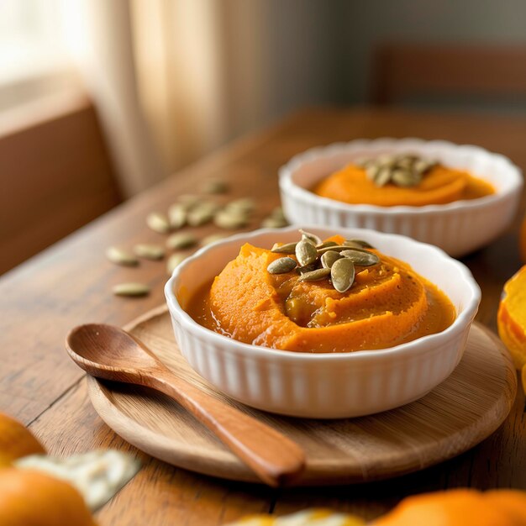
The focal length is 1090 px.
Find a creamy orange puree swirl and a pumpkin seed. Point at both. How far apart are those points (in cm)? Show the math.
Creamy orange puree swirl: at (319, 307), depth ≈ 41.7 cm
Pumpkin seed: at (131, 289), depth ≈ 54.3 cm
Difference in the image plane ≈ 8.8 cm
Depth difference = 54.3 - 41.7 = 12.6 cm
Distance = √(difference in the image plane² + depth difference²) = √(8.8² + 12.6²) = 15.4 cm
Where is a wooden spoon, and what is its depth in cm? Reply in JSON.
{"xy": [205, 407], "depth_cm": 38.8}
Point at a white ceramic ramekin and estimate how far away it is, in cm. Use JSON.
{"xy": [323, 370], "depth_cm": 38.1}
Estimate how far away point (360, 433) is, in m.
0.395
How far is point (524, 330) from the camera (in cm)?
43.5
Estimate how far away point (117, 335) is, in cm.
45.5
